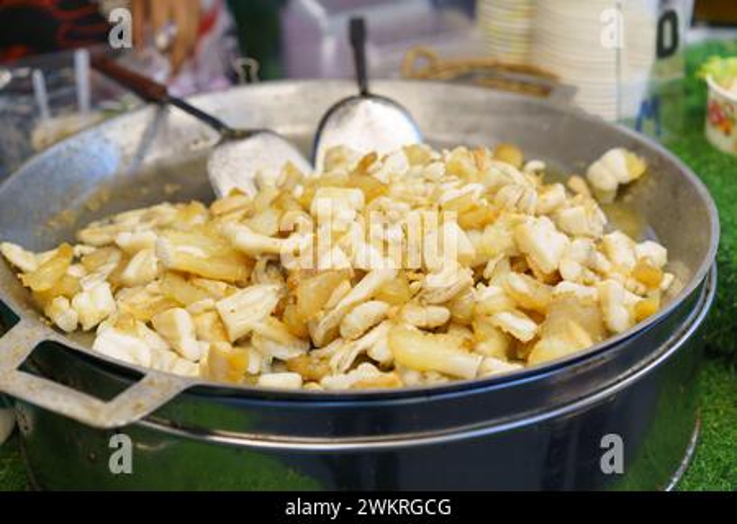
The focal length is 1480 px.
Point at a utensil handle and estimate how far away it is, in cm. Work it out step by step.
Pixel: (153, 90)
Edge pixels: (92, 58), (231, 131)
Apparent size = sqrt((231 - 92)**2 + (131 - 58)**2) = 157 px
Actual size ~ 17.0 cm
Distance from the camera = focal length * actual size / apparent size = 1480 * 17.0 / 157 = 160.3 cm
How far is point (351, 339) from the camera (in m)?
1.250
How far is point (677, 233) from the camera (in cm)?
140.0
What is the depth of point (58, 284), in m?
1.348
